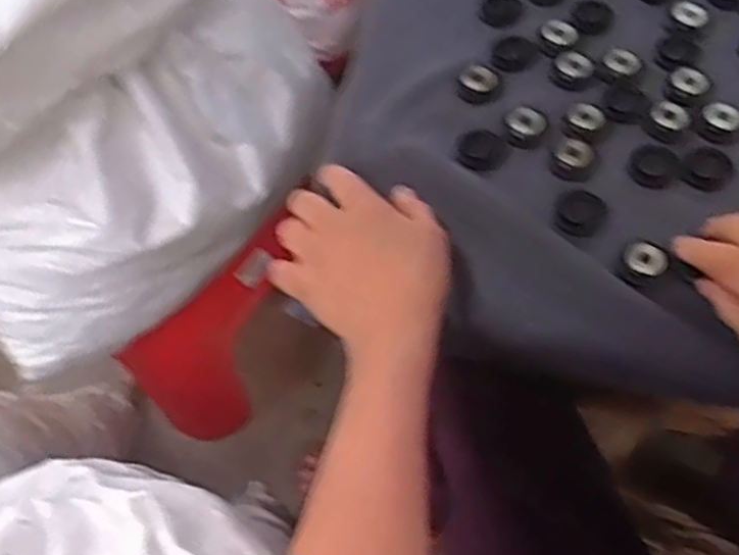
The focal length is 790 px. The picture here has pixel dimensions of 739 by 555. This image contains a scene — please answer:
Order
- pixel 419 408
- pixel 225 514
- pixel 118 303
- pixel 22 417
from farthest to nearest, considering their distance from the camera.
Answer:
pixel 22 417 > pixel 118 303 > pixel 225 514 > pixel 419 408

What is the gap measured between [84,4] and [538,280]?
1.176ft

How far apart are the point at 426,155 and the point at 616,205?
0.436ft

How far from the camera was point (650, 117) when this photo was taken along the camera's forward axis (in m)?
0.54

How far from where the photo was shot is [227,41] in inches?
27.93

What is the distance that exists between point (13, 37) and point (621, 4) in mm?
439

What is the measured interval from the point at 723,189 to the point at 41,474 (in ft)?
1.66

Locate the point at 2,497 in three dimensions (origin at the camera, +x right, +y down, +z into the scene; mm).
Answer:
(-252, 152, 556)

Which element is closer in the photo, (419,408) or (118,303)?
(419,408)

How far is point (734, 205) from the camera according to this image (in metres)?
0.50

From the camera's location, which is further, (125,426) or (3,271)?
(125,426)

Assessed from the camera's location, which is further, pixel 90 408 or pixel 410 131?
pixel 90 408

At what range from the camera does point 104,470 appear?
1.833 feet

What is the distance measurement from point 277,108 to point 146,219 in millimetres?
162

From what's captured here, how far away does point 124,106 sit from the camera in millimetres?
649

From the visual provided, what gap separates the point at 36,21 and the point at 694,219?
0.45m

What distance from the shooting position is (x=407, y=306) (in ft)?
1.50

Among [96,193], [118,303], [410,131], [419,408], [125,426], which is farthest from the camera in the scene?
[125,426]

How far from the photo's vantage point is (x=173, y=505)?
501 millimetres

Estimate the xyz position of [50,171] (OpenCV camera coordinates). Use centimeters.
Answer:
(-26.2, -8.7, 67.0)

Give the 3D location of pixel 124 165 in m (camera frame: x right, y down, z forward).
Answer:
(-0.199, -0.091, 0.657)

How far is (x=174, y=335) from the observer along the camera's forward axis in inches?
36.31

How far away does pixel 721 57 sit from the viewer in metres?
0.56
